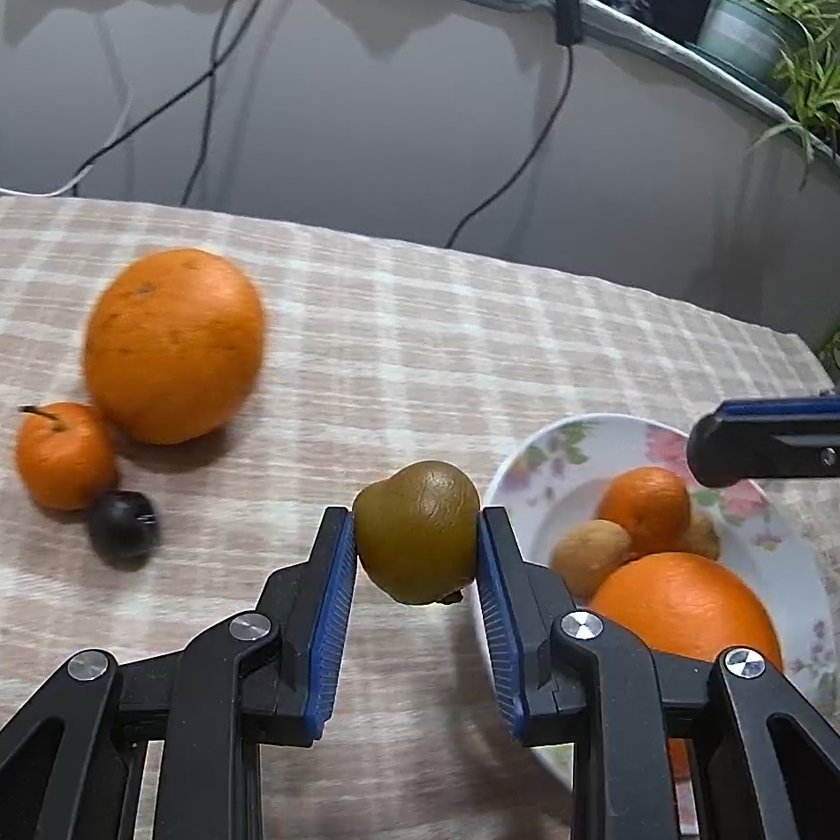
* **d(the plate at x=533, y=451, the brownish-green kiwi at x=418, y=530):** 10cm
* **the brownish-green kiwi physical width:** 3cm
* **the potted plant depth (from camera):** 40cm
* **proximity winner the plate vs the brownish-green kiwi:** the brownish-green kiwi
